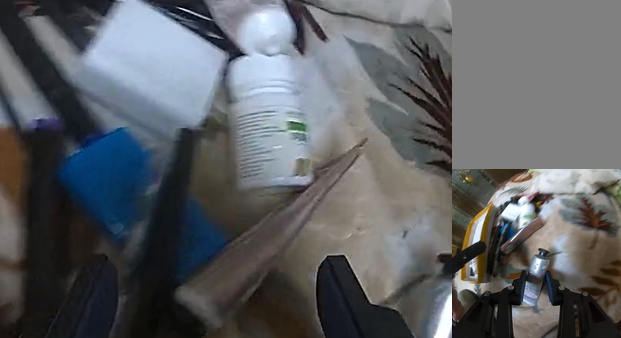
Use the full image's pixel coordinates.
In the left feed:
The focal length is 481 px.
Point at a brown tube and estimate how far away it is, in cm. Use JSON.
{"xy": [268, 235], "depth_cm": 18.0}
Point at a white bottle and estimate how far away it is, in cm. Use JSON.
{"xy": [268, 119], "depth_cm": 19.3}
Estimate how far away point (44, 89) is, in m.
0.198
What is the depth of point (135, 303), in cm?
15.8
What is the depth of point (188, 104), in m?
0.197
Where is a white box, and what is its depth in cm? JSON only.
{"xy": [145, 72], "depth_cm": 19.2}
